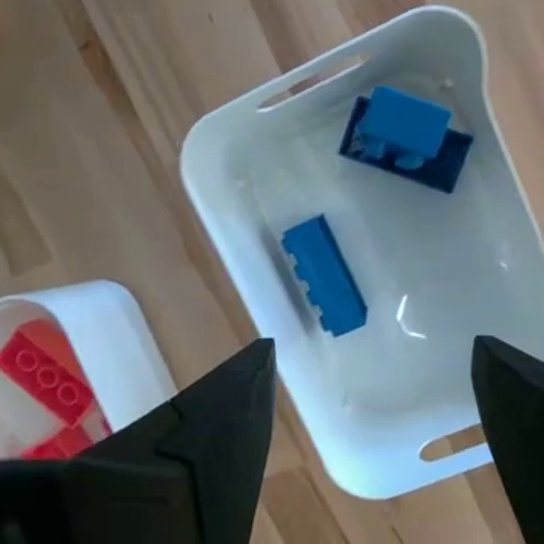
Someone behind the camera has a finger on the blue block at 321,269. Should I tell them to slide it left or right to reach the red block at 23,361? Left.
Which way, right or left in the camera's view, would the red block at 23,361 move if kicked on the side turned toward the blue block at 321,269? Left.
